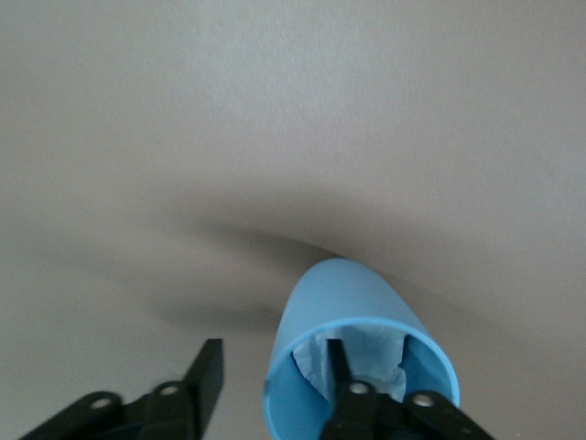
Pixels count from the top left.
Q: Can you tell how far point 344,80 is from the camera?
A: around 8.3 in
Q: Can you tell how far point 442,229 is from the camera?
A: around 9.1 in
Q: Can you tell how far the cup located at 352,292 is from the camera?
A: around 6.5 in
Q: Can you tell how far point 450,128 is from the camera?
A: around 8.5 in
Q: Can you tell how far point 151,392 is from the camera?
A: around 4.6 in
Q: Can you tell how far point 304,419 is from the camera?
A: around 6.8 in
